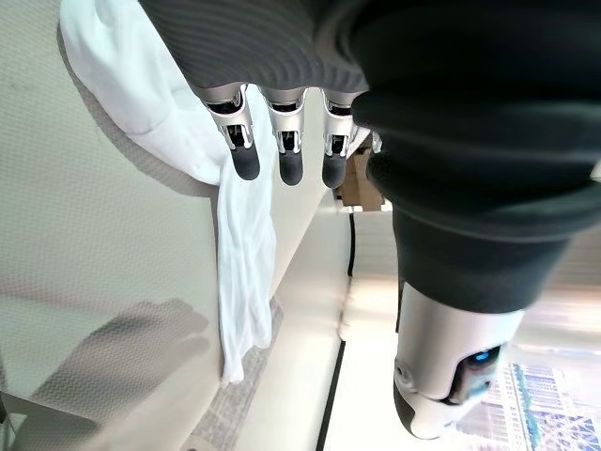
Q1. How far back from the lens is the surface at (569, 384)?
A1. 67.9 in.

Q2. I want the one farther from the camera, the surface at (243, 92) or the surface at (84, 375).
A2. The surface at (84, 375).

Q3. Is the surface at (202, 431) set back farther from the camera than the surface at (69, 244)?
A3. Yes.

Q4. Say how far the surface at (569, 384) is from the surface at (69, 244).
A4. 97.1 in.

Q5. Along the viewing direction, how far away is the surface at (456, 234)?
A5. 2.5 in.

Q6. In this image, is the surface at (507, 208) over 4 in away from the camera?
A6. No.

